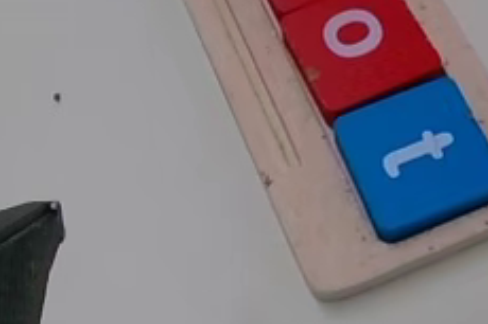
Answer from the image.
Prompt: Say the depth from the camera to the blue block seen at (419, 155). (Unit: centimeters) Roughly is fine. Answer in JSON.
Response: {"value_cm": 18}

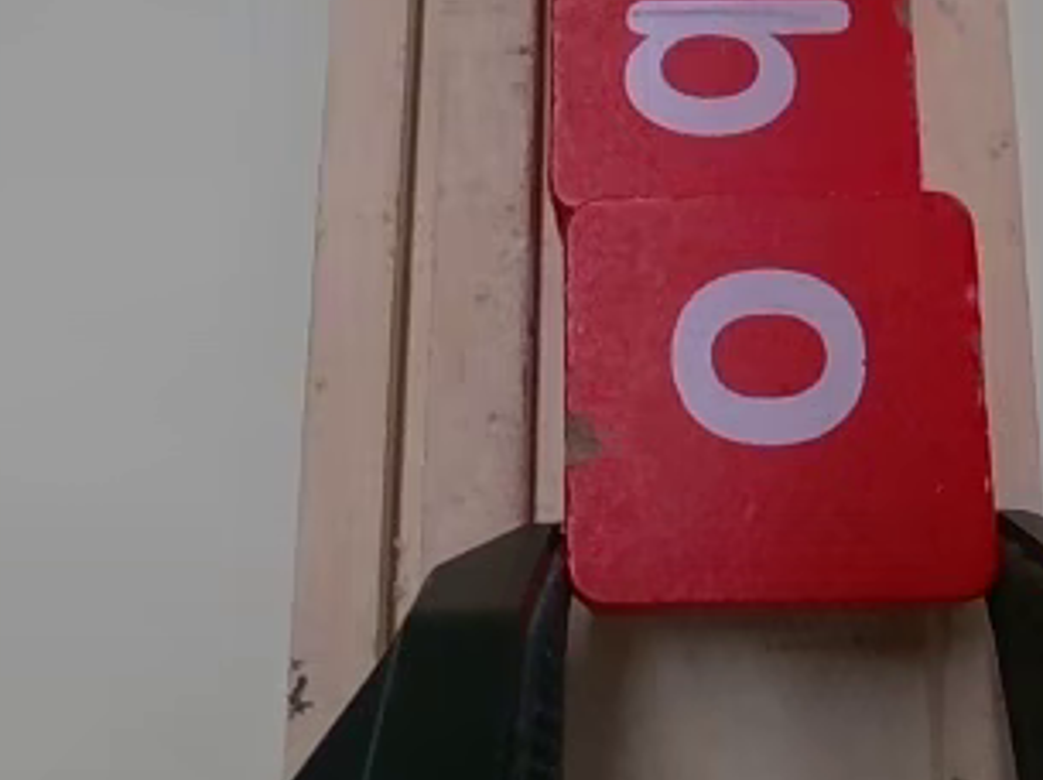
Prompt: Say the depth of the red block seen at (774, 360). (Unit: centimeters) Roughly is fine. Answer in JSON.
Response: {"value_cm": 9}

